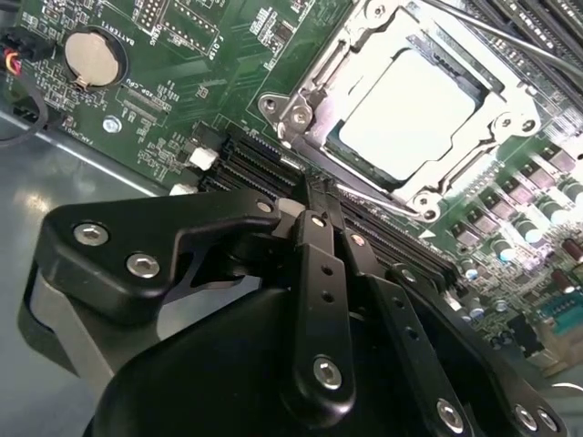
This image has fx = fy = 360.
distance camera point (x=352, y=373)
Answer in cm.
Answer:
About 7 centimetres.
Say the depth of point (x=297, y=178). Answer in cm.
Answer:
About 17 centimetres.
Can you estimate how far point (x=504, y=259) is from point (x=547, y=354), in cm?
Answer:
About 7 centimetres.
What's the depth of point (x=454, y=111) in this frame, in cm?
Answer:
About 14 centimetres.
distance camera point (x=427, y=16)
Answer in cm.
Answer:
About 13 centimetres.
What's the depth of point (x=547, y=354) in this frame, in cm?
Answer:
About 20 centimetres.
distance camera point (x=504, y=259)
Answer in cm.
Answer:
About 18 centimetres.
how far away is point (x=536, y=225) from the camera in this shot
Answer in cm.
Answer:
About 18 centimetres.
